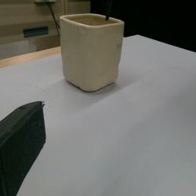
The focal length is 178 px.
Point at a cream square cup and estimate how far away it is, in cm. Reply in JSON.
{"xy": [92, 49], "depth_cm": 25.1}
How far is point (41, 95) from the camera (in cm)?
28.5
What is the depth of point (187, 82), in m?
0.354
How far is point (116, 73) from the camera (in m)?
0.315
